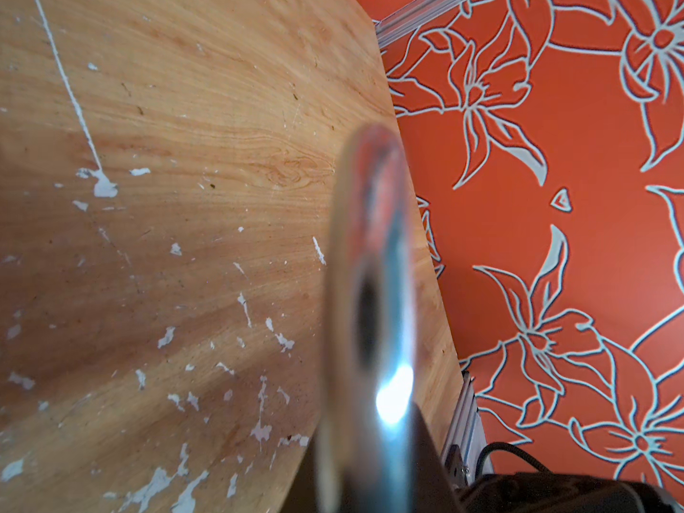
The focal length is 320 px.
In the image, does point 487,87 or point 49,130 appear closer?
point 49,130

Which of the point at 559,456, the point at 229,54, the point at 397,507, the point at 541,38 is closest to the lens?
the point at 397,507

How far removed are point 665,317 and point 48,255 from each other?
78.3 centimetres

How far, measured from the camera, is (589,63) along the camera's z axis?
0.527 m

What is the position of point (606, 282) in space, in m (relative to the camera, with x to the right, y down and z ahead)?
(0.486, 0.045, 0.555)

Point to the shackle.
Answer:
[366, 285]

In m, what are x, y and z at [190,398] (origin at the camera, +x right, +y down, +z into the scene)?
(-0.080, 0.070, 0.182)

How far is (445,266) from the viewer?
701 millimetres

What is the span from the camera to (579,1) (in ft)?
1.715

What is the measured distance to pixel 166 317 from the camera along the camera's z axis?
0.589 ft

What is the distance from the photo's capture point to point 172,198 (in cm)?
19.5

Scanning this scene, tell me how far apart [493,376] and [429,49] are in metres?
0.674

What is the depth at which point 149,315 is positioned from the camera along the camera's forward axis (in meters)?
0.173

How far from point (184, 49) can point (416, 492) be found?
26.6 cm

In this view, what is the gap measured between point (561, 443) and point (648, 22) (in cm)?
73.4

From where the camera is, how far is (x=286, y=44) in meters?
0.335

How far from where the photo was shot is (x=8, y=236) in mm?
135

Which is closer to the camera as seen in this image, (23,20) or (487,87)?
(23,20)
